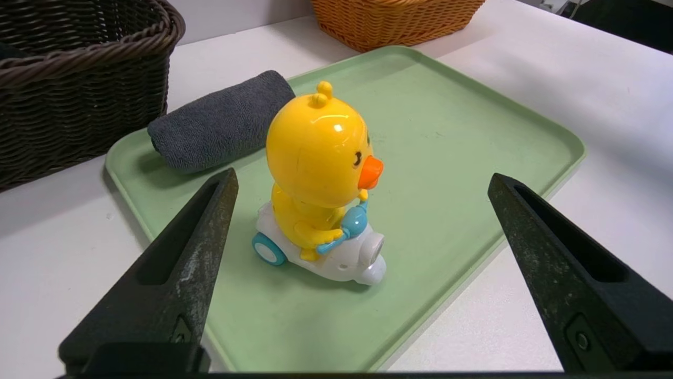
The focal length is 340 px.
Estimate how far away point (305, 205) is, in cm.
18.1
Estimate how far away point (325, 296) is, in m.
0.21
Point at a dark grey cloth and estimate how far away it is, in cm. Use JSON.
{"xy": [211, 132], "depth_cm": 25.5}
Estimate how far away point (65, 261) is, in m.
0.22
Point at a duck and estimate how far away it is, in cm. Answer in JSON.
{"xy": [326, 167], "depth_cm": 15.4}
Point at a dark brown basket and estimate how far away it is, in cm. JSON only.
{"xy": [82, 91], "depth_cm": 22.8}
